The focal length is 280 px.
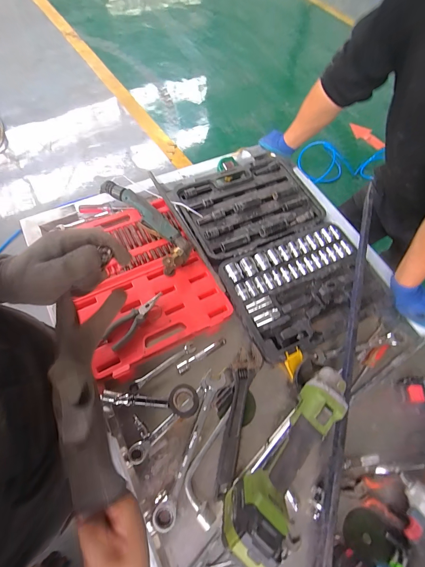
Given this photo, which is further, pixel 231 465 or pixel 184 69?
pixel 184 69

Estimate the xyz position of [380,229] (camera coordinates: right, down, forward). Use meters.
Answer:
(0.504, -0.164, 0.846)

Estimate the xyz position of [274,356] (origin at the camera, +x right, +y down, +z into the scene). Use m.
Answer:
(0.131, 0.155, 0.593)

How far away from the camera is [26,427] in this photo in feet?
0.99

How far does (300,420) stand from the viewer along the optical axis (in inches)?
18.99

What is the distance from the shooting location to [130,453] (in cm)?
51.9

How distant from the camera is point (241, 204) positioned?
74.2cm

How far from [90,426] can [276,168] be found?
759 millimetres

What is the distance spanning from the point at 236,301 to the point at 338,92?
0.50 meters

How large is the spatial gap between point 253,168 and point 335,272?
36.8 cm

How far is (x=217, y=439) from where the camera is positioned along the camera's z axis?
54.4 cm

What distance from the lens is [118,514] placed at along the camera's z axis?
0.29 meters

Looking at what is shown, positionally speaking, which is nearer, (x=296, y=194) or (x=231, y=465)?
(x=231, y=465)

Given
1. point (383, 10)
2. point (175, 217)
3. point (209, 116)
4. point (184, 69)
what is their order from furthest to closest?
1. point (184, 69)
2. point (209, 116)
3. point (175, 217)
4. point (383, 10)

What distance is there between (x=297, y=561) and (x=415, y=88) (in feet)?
2.65

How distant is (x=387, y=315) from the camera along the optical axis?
652 millimetres

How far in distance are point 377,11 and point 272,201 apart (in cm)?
39.2

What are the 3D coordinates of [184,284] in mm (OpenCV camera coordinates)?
(-65, 3, 667)

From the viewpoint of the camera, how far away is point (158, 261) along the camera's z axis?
676 millimetres

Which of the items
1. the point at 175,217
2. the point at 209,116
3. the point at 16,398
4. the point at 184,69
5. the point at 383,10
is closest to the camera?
the point at 16,398

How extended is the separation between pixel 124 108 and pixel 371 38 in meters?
2.06

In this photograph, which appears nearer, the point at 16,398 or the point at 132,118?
the point at 16,398

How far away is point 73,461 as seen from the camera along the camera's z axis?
0.28m
